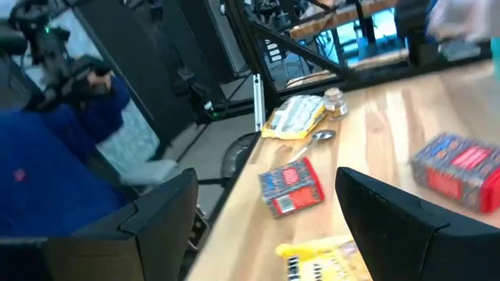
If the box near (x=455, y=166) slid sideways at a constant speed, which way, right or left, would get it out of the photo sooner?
Right.
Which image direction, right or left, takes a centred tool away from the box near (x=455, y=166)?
Left.
